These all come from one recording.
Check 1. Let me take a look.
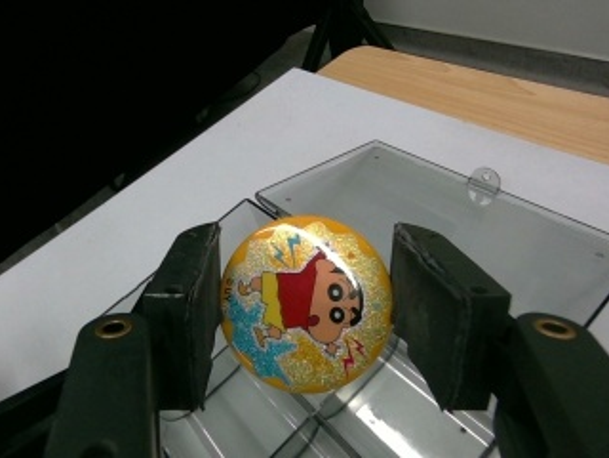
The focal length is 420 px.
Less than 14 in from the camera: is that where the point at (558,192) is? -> yes
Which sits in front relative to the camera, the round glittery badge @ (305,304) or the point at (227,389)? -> the round glittery badge @ (305,304)
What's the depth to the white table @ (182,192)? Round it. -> roughly 14 in
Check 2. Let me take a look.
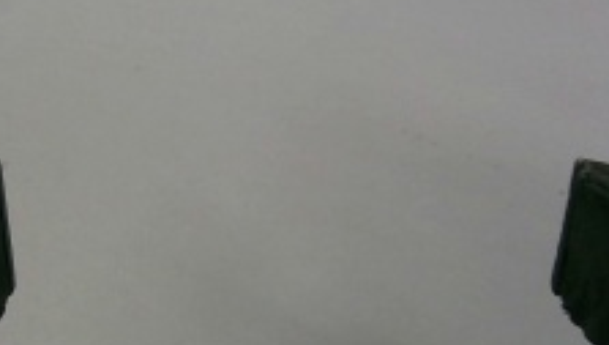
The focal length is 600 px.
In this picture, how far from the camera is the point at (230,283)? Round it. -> roughly 6 in
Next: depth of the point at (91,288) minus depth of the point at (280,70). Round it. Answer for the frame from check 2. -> roughly -2 in
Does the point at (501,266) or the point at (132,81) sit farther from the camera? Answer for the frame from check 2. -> the point at (132,81)
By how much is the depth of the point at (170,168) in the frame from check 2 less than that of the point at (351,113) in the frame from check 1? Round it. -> 7 in
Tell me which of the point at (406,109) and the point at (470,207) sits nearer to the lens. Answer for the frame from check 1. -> the point at (470,207)
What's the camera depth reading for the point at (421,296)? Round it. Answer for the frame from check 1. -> roughly 3 in
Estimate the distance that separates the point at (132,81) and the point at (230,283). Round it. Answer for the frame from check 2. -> roughly 4 in
